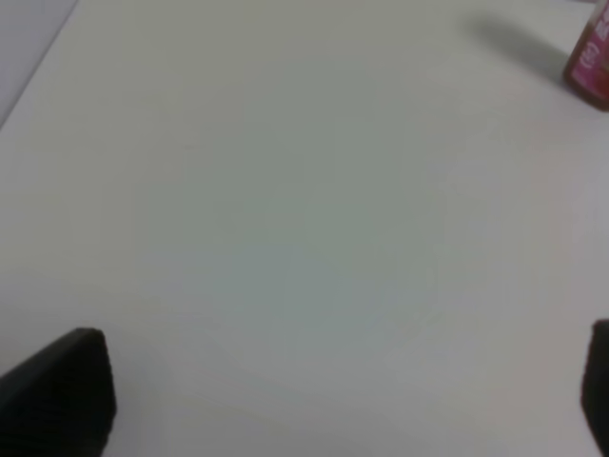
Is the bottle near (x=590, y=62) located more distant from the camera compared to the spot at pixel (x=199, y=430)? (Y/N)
Y
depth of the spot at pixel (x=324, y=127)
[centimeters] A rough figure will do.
45 cm
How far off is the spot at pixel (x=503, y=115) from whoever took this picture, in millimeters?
465 mm
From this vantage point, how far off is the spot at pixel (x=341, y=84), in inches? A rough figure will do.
19 in
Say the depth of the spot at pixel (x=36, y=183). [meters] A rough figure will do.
0.39 m
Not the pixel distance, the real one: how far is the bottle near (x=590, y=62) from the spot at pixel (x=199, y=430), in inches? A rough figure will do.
16 in
